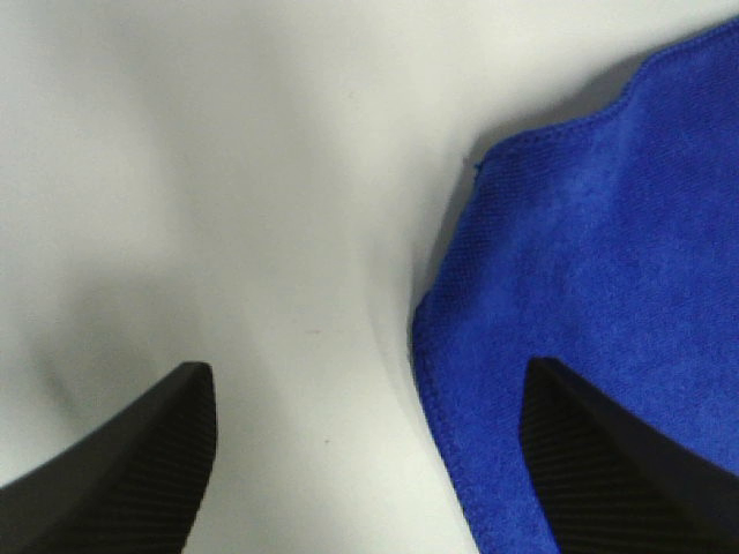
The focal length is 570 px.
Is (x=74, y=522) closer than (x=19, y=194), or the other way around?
(x=74, y=522)

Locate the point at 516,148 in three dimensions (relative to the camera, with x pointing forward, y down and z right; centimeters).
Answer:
(15.3, -2.8, 4.0)

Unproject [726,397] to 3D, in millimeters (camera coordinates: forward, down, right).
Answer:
(189, 48, 118)

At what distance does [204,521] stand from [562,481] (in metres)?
0.102

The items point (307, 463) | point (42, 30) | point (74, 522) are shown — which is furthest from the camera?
point (307, 463)

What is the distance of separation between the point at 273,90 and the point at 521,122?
0.239 ft

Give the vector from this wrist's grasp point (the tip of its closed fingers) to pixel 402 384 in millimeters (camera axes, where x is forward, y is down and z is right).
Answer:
(46, 7, 10)

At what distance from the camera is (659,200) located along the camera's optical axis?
0.583 feet

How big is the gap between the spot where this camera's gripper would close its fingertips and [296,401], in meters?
0.045

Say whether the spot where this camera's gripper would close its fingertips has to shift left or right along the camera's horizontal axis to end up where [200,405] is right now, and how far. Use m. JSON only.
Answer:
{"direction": "left", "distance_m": 0.032}

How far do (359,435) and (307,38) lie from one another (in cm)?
11.2

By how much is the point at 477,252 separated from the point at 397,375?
4.3 cm

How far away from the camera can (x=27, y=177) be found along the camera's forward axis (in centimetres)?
13.9

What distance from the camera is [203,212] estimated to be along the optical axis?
15.0 centimetres

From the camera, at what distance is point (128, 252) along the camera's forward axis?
146 millimetres

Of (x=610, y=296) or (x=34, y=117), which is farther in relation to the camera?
(x=610, y=296)

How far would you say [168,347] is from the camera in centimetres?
15.1

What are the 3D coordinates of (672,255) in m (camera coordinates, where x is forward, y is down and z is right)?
(0.179, 0.001, 0.095)

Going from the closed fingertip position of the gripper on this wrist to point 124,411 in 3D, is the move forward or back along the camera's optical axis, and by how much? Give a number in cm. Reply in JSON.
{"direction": "back", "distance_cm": 2.6}

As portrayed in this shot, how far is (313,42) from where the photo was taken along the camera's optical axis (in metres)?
0.153

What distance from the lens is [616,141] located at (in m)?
0.162

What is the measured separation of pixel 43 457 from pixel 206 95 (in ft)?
0.332

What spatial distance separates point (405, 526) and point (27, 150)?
0.145 meters

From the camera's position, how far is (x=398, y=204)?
16.2 cm

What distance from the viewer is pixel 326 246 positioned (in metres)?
0.158

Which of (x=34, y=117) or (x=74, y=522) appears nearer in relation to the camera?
(x=74, y=522)

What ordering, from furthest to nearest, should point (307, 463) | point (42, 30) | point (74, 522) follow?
point (307, 463), point (42, 30), point (74, 522)
